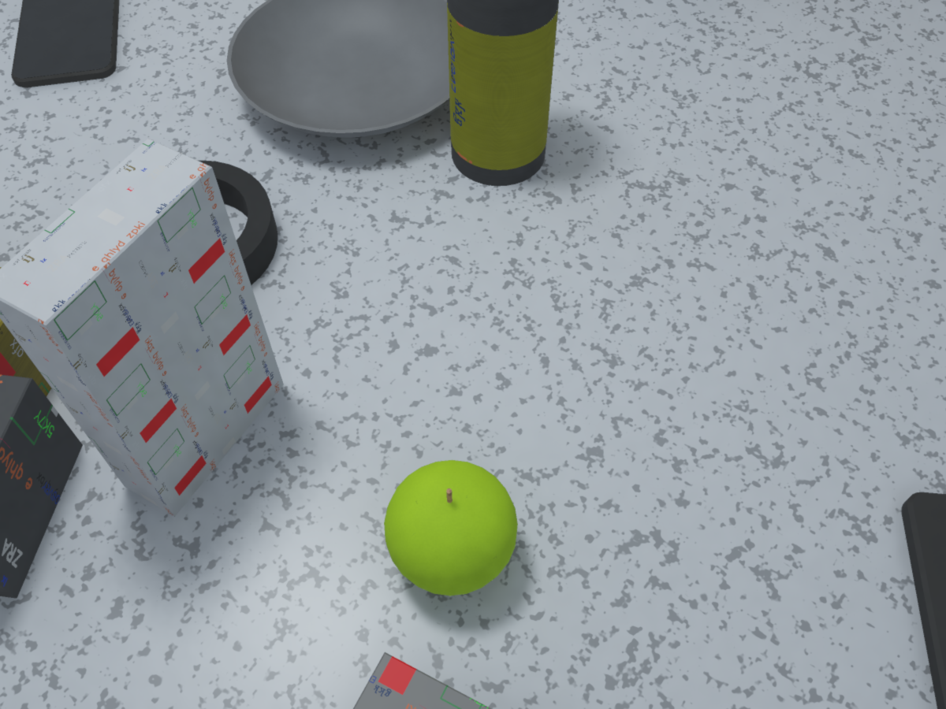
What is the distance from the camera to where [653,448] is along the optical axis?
491mm

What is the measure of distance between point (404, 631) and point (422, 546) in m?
0.058

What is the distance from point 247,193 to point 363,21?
20.6cm

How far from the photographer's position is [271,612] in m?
0.440

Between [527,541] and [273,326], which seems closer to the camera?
[527,541]

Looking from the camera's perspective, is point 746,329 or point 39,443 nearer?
point 39,443

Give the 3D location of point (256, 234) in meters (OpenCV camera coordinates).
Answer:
(-0.133, -0.074, 0.548)

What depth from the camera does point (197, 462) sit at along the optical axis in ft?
1.524

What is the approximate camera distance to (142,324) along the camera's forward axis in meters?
0.376

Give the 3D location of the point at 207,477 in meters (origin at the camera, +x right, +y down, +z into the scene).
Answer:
(-0.143, 0.067, 0.481)

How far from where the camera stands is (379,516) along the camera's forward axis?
18.45 inches

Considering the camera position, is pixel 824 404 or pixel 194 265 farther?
pixel 824 404

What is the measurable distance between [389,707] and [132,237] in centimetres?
22.6

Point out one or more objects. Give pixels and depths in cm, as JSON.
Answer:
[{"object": "box", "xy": [147, 323], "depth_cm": 37.9}]

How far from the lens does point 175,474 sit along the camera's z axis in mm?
450

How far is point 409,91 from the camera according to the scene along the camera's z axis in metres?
0.653

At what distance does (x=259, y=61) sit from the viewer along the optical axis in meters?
0.653

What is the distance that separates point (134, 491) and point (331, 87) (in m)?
0.334
